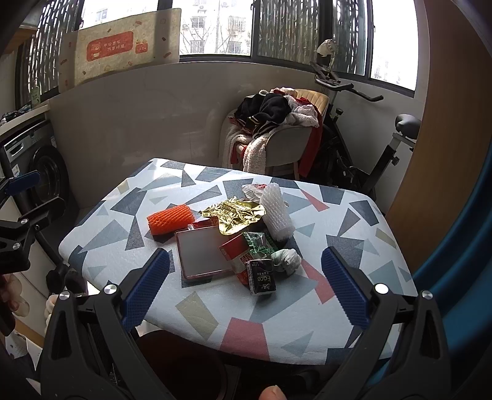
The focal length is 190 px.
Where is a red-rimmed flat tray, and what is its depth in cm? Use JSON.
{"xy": [203, 252], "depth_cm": 35.9}
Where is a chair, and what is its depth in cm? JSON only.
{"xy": [289, 138], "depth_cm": 98.0}
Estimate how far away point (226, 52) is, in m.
1.17
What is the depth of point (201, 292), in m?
0.32
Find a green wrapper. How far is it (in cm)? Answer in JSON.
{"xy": [257, 243], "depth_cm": 36.2}
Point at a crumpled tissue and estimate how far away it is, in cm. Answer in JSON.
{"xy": [287, 260], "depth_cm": 34.9}
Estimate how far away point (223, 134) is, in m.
1.30
